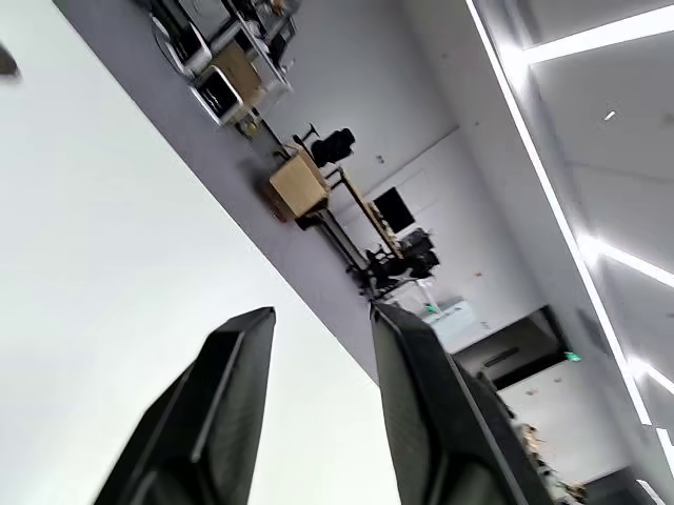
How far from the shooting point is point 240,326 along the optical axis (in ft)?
0.258

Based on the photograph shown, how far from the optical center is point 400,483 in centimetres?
6.9

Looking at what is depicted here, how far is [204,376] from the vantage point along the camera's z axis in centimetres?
6.4

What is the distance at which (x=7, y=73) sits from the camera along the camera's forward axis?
0.223 m

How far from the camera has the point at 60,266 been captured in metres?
0.192

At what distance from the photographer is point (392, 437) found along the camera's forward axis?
0.075 meters
